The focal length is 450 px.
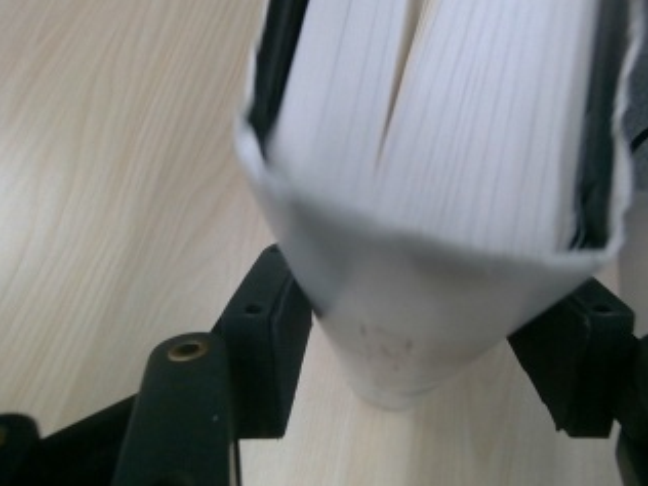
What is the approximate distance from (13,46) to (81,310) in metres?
0.235

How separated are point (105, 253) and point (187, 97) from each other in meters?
0.127

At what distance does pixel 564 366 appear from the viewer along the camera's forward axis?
7.3 cm

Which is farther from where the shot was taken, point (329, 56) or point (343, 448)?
point (343, 448)

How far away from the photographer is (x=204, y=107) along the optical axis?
1.072ft

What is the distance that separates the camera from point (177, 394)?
0.192 ft

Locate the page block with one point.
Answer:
(464, 109)

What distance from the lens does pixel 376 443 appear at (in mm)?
225

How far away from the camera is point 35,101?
13.32 inches

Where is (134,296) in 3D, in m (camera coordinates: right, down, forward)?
(-0.110, 0.031, 0.270)

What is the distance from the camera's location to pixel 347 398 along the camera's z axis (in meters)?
0.235

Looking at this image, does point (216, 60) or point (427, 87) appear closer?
point (427, 87)

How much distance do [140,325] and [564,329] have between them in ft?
0.788

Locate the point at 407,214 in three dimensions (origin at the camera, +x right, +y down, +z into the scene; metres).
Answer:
(0.012, -0.004, 0.063)

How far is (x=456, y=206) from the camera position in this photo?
6.2cm

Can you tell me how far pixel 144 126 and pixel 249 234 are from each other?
118 mm

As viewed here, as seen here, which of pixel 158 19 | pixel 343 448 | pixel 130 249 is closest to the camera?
pixel 343 448

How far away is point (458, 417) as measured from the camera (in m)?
0.227
